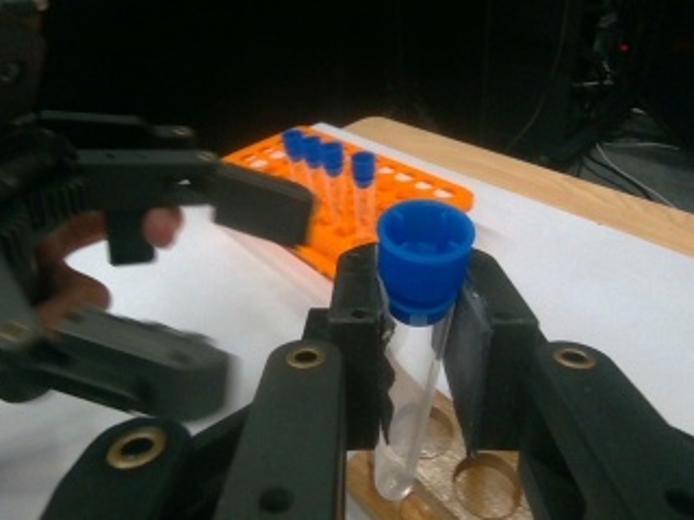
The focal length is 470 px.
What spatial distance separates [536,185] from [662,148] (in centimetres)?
160.2

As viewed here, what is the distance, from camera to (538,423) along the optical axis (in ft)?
0.233

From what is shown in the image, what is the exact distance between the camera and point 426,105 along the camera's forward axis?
1691 mm

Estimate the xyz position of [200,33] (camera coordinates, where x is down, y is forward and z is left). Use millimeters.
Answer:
(-515, 1079, 332)

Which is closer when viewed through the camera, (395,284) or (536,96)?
(395,284)

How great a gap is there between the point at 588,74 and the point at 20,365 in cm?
189.9

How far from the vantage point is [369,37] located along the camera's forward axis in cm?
149.6

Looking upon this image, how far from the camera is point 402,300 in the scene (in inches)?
2.81

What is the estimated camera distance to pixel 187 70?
1.079 metres

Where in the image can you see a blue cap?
(426,261)

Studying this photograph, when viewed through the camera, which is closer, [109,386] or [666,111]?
[109,386]

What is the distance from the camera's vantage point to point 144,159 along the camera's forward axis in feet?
0.558

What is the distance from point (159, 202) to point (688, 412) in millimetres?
293

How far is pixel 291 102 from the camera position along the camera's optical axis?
133.3 cm

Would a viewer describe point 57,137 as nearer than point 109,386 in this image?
No

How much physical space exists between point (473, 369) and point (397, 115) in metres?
1.657

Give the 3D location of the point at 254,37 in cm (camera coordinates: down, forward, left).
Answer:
(-55.9, 119.1, 23.1)

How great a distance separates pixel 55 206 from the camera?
15.0 cm
